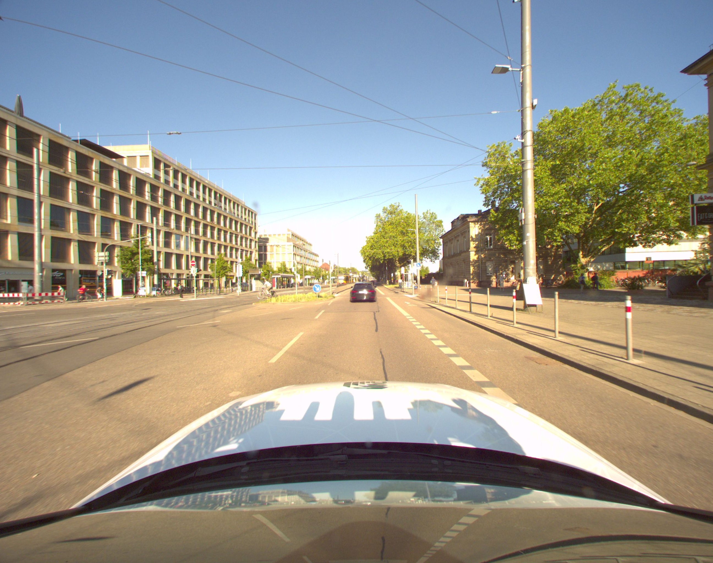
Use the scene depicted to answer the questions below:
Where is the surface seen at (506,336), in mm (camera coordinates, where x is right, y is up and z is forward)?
(3849, -1485, 7096)

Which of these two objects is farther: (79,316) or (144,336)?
(79,316)

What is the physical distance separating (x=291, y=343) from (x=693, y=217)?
1664cm

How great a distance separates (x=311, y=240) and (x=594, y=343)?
34255mm

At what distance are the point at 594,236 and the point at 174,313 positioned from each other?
4069 cm

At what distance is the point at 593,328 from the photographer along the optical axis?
23.7ft

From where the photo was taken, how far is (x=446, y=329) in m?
8.35

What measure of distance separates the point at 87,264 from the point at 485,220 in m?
53.7

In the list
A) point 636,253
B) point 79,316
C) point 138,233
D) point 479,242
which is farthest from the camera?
point 636,253

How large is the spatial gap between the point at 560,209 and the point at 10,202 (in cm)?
5578

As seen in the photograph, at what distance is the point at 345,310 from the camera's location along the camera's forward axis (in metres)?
14.0

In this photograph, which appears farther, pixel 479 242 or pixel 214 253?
pixel 214 253

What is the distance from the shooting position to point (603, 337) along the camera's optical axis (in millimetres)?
6263

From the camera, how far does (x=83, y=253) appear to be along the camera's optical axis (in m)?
34.3

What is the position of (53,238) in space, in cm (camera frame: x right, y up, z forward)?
(-3597, 476, 3114)

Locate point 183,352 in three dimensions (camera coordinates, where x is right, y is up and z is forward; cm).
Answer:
(-396, -159, 592)

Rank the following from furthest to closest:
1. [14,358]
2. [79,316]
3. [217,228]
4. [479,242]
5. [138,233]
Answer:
[217,228]
[138,233]
[479,242]
[79,316]
[14,358]

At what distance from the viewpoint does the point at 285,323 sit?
976cm

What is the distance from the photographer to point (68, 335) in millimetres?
8170

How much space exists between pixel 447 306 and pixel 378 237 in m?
40.6

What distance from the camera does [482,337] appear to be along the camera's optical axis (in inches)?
282

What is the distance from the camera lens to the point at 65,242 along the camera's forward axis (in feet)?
106

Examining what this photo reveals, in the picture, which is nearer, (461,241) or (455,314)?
(455,314)
